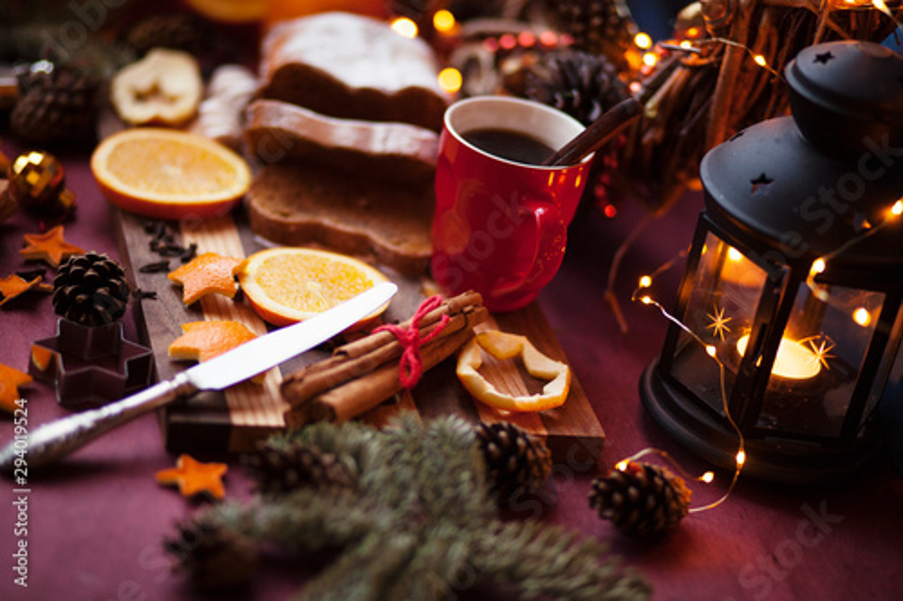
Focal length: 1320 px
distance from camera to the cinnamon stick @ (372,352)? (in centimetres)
53cm
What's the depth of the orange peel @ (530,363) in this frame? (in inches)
22in
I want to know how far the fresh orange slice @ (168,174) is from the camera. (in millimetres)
628mm
